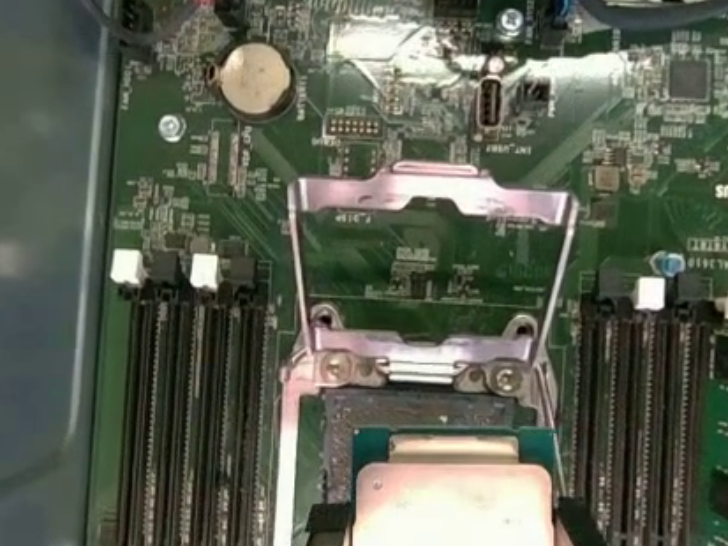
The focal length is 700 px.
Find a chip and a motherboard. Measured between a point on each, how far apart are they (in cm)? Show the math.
Chip: pixel (725, 490), depth ≈ 17.6 cm
Motherboard: pixel (683, 252), depth ≈ 19.7 cm
Offset across the image ≈ 6.0 cm
Depth offset = 19.7 - 17.6 = 2.1 cm
Straight-line distance = √(offset across the image² + depth offset²) = √(6.0² + 2.1²) = 6.4 cm
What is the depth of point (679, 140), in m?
0.199
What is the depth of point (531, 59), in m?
0.200
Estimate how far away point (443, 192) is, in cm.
14.4
